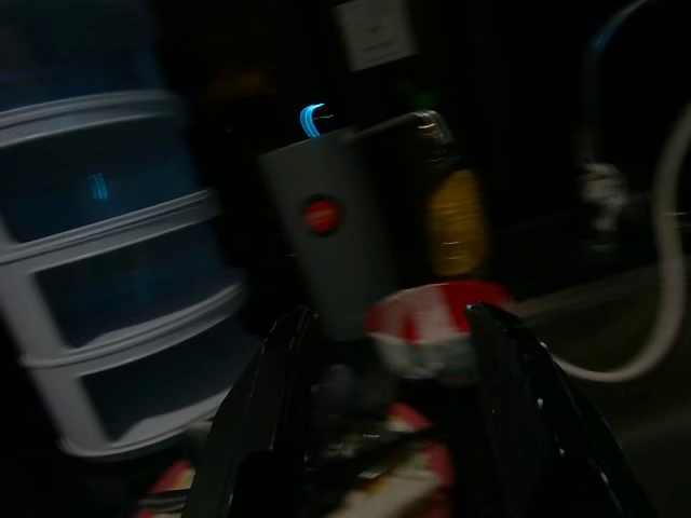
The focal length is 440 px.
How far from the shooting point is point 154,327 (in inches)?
16.15

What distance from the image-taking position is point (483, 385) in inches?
3.89

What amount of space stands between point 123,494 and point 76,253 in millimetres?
214

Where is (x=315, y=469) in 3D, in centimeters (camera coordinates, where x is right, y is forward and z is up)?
(-2.2, 29.4, -14.2)

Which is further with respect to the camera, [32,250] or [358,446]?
[32,250]

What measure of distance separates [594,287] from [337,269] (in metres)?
0.333

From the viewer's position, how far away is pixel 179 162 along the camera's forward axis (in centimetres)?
54.6

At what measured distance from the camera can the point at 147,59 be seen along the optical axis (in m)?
0.503

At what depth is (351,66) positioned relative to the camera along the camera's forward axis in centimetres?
58.2

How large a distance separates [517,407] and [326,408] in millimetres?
292

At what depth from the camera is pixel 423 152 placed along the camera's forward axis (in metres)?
0.550

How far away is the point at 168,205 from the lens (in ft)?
1.391

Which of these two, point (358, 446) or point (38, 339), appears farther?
point (38, 339)

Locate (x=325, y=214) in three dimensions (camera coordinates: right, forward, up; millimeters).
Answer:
(-27, 494, 49)

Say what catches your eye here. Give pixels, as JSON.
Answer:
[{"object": "bowl", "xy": [431, 329]}]

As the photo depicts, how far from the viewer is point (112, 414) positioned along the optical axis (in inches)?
17.06

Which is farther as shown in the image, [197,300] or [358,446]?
[197,300]

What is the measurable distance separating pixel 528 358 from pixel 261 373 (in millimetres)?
48
